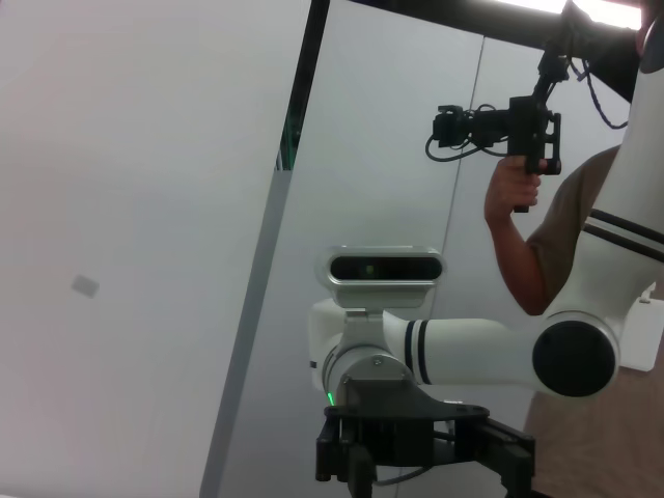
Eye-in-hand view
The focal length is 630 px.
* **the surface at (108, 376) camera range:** 79.6cm
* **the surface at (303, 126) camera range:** 150.8cm
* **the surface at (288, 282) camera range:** 146.4cm
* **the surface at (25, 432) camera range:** 76.9cm
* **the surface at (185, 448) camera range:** 81.6cm
